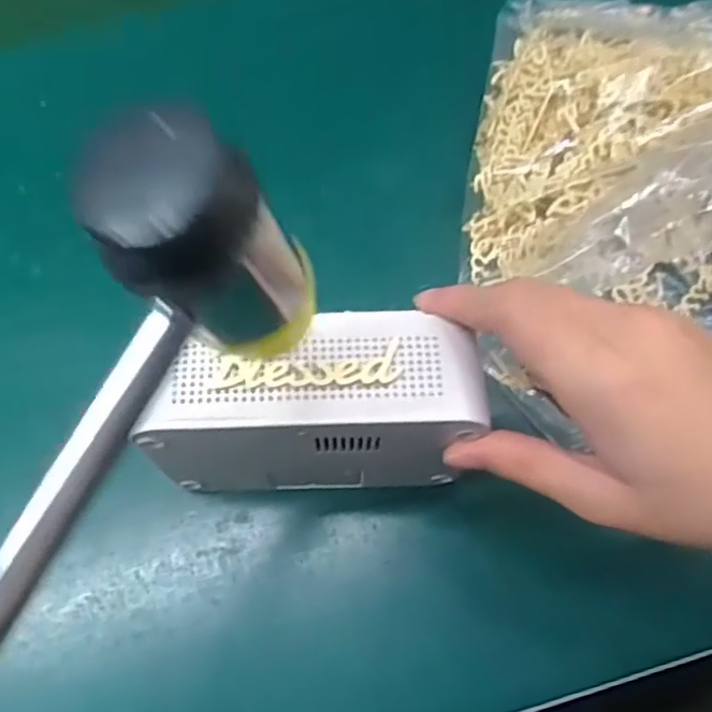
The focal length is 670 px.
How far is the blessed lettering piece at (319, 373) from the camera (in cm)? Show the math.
Edge pixels: (212, 380), (396, 362)
Physical span ≈ 6.3 cm
Apparent span = sqrt((396 - 212)^2 + (380 - 362)^2) = 185 px
Distance = focal length * physical span / apparent span = 670 * 6.3 / 185 = 22.8 cm
